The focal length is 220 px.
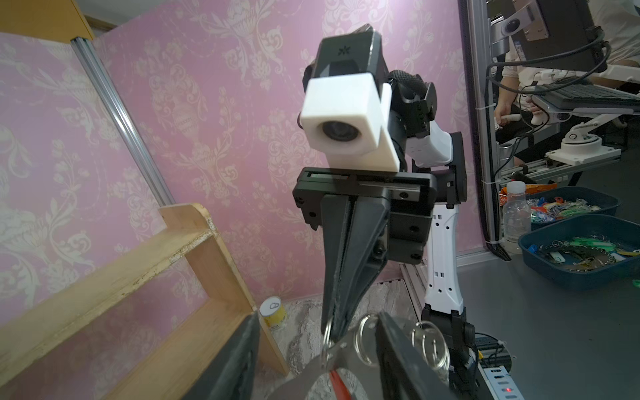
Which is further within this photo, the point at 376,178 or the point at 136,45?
the point at 136,45

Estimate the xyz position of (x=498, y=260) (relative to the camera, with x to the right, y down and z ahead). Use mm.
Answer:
(547, 180, 675)

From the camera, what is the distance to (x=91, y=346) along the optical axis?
0.521 meters

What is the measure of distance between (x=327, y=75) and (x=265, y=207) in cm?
70.5

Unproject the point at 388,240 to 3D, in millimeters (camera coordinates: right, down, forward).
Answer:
(54, 32, 171)

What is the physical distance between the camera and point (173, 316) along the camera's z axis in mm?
733

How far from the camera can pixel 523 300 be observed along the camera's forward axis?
55.2 cm

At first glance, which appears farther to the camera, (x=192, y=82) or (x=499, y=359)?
(x=192, y=82)

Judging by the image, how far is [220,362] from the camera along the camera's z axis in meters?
0.069

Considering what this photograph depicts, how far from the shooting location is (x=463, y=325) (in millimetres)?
423

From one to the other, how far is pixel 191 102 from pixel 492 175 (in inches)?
35.32

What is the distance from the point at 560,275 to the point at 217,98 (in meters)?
0.989

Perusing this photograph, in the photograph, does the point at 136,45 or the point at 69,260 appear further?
the point at 136,45

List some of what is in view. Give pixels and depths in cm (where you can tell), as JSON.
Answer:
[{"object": "band", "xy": [301, 382]}, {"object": "yellow can", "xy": [273, 313], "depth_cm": 72.3}]

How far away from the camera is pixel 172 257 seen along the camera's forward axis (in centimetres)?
39.5

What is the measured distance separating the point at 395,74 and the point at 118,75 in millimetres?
842

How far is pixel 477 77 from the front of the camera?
1.810ft

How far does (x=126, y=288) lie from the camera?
34.4 centimetres
